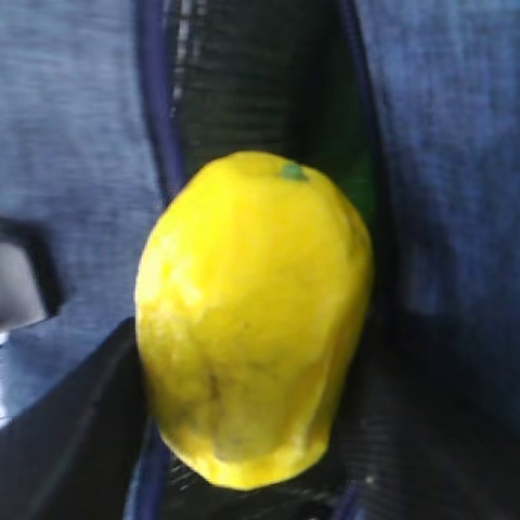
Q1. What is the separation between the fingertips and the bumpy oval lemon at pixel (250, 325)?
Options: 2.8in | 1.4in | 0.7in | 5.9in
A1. 1.4in

